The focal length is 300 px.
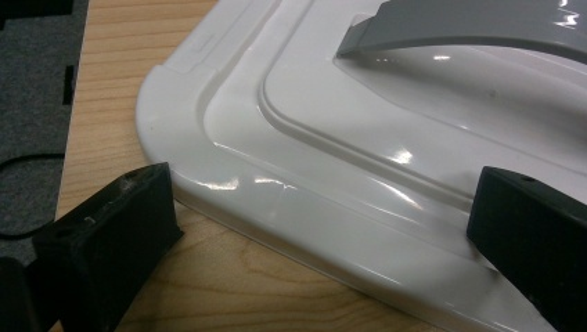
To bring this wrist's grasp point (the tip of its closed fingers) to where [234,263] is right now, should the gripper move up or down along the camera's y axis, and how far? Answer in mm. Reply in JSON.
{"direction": "down", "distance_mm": 24}

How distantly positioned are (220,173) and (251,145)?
0.057 feet

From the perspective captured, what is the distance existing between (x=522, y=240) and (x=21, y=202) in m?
0.965

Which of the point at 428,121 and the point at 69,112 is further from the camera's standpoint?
the point at 69,112

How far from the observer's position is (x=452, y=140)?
0.114 meters

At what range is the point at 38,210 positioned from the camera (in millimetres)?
712

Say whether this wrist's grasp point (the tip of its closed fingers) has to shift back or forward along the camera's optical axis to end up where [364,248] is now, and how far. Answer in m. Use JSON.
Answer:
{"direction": "back", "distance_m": 0.023}

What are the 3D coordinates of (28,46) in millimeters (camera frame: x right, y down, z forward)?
(-815, -369, 918)

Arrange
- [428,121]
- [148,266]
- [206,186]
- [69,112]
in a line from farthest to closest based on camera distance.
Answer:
[69,112], [428,121], [206,186], [148,266]

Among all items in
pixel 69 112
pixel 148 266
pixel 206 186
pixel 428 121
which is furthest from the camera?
pixel 69 112

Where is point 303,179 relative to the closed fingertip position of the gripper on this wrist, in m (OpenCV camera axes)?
(-0.006, -0.003, -0.009)

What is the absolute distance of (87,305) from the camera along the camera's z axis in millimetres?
55

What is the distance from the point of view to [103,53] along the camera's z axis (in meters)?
0.134

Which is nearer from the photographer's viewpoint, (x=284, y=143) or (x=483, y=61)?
(x=284, y=143)

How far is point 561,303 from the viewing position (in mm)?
61

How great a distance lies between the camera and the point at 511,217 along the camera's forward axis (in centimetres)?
7.1

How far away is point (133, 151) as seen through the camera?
11.4cm

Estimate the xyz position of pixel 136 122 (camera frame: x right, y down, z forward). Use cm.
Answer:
(-5.4, -1.5, 10.3)

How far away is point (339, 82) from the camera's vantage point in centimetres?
12.2

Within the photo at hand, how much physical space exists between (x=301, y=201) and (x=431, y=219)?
0.046 m

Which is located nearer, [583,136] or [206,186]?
[206,186]

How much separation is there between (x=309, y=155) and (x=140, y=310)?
0.073 metres

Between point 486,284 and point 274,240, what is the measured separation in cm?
5.8

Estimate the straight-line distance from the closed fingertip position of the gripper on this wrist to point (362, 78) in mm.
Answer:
49

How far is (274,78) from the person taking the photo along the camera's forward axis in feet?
0.395

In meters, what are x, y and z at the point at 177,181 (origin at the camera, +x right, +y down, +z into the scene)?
(-0.037, 0.005, 0.096)

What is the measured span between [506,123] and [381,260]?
8.1 cm
